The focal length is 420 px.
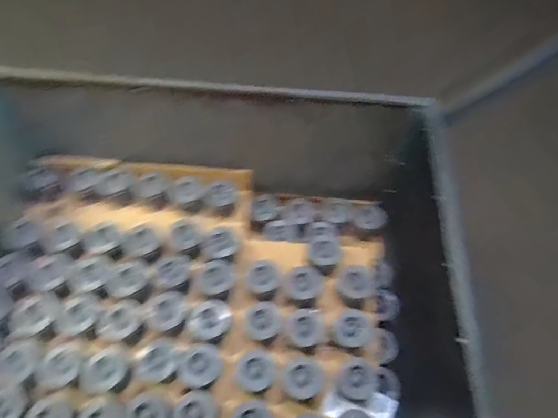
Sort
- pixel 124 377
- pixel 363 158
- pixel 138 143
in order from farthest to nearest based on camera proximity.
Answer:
1. pixel 363 158
2. pixel 138 143
3. pixel 124 377

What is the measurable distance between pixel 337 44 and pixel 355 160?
1.220ft

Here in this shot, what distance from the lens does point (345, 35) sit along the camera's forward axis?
4.193ft

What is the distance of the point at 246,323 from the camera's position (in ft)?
3.369

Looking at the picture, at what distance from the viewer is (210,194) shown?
1171 millimetres

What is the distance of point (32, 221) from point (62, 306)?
35.4 cm

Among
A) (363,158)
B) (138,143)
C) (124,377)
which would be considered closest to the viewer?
(124,377)

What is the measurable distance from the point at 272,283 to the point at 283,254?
0.106 metres

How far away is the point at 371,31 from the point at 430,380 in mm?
972

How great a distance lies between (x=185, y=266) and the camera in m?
1.097

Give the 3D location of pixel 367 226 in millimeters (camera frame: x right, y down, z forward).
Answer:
(283, 55, 1338)

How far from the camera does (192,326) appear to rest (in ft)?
3.339

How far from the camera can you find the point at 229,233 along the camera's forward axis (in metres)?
1.160

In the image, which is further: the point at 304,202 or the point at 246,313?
the point at 304,202

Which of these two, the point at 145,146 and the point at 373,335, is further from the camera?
the point at 145,146

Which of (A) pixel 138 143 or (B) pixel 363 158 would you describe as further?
(B) pixel 363 158

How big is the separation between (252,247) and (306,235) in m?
0.169

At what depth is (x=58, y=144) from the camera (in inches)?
44.08

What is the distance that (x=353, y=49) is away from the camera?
1.261 metres

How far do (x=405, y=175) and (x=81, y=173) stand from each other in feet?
2.999

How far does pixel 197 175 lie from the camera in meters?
1.165

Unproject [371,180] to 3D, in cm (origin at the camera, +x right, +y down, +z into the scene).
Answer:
(29.3, -8.9, 131.3)

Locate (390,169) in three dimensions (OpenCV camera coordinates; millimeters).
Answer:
(325, -115, 1210)
